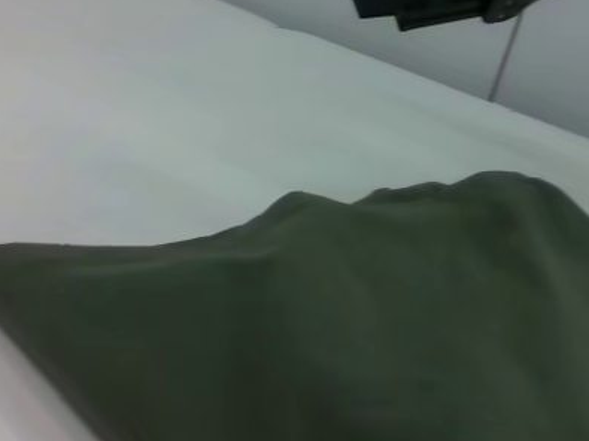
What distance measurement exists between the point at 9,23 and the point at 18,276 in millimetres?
363

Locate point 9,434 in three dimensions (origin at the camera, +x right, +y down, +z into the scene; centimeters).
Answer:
(-7.6, 5.7, 24.7)

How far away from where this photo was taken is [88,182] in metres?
0.412

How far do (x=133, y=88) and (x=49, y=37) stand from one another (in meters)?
0.096

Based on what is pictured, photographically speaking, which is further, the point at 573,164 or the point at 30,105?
the point at 573,164

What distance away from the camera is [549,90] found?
83.5 cm

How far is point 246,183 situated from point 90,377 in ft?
0.680

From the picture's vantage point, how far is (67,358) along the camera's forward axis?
274 millimetres

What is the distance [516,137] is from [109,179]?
0.385m

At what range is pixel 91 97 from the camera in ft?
1.714

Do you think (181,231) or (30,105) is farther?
(30,105)

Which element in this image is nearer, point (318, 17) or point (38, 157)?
point (38, 157)

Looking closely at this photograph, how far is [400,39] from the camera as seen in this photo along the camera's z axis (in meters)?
0.883

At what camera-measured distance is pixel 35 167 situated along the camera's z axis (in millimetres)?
412

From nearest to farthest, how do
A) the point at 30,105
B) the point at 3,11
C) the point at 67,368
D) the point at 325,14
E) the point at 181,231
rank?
1. the point at 67,368
2. the point at 181,231
3. the point at 30,105
4. the point at 3,11
5. the point at 325,14

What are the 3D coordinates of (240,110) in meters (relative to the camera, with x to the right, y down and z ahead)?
(-0.034, -0.070, 0.579)

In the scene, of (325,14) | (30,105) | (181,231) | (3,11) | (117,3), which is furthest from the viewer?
(325,14)

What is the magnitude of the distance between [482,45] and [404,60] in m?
0.076

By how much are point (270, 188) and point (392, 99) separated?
28.1cm

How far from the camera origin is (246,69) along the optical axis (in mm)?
682

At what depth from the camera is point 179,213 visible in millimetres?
407

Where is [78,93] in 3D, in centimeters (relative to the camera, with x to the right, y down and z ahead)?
(-12.5, -7.4, 52.4)

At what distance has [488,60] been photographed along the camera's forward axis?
2.796 ft
